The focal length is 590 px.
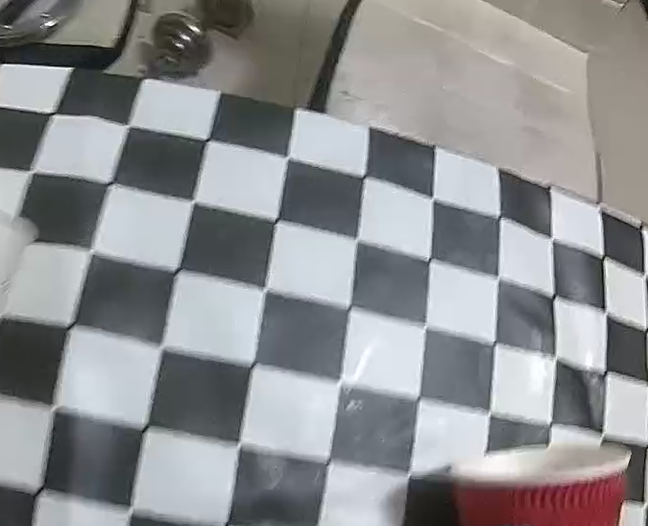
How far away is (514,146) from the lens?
80.2cm

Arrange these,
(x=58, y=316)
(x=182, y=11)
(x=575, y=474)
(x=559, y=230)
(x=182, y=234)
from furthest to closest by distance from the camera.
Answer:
(x=182, y=11), (x=559, y=230), (x=182, y=234), (x=58, y=316), (x=575, y=474)

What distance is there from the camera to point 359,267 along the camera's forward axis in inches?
12.49

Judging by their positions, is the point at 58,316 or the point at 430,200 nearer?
the point at 58,316

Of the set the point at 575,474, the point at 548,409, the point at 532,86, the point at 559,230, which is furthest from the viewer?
the point at 532,86

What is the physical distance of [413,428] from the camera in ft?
0.965

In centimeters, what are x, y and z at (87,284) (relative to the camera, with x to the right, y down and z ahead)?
(-11.4, 0.8, 27.3)

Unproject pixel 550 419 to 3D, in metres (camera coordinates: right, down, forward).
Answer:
(0.134, 0.086, 0.320)

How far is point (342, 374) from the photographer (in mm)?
293

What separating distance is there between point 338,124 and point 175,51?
35.84 inches

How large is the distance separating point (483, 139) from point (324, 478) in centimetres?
62.5

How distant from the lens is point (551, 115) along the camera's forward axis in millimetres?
856

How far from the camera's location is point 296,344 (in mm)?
292

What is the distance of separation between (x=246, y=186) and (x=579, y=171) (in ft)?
2.201

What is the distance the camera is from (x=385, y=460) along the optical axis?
0.284 metres

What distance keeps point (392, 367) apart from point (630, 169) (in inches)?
59.87

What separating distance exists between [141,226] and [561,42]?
2.949ft

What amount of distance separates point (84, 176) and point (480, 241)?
0.743ft

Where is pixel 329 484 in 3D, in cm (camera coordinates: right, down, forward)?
(0.4, 10.6, 27.2)

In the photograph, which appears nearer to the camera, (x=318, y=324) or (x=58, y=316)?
(x=58, y=316)

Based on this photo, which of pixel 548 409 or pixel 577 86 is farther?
pixel 577 86

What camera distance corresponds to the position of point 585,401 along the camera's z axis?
0.332 m

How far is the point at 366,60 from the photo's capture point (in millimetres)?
775
